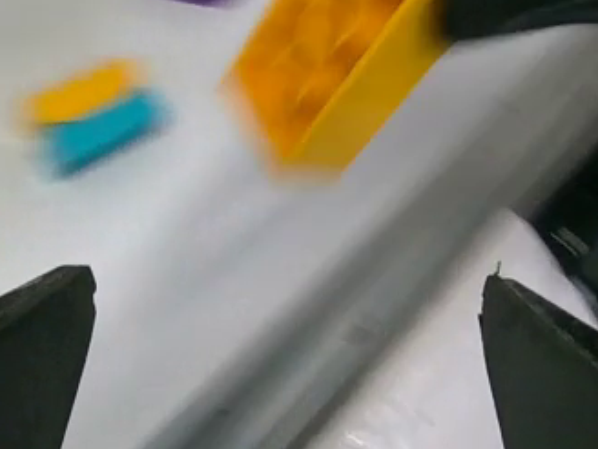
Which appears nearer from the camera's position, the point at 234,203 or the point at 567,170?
the point at 234,203

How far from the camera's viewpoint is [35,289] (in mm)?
130

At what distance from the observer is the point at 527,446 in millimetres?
116

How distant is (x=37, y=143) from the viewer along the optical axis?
0.388 m

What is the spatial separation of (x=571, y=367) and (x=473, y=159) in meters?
0.452

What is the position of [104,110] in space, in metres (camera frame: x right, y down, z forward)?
(-0.102, -0.060, 0.378)

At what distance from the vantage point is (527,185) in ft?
1.864

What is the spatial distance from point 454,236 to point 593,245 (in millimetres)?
118

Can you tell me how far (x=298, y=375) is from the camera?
43.5 centimetres

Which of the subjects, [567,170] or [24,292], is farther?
[567,170]

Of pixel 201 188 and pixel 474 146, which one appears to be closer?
pixel 201 188

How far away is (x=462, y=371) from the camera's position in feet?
1.560

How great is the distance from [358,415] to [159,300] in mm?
142

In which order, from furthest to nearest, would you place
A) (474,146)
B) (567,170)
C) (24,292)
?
(567,170) > (474,146) > (24,292)

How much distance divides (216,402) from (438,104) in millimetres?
271

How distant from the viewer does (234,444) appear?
407mm

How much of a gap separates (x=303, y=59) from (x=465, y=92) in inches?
16.31

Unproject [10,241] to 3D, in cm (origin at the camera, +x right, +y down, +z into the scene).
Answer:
(-14.9, 0.9, 37.0)

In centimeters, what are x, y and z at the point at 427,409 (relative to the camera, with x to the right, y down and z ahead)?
(8.2, 11.7, 45.6)

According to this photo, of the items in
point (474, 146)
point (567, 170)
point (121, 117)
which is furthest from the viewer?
point (567, 170)

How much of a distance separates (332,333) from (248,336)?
0.200ft

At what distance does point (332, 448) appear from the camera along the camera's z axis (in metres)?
0.424

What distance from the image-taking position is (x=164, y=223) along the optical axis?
0.410 metres
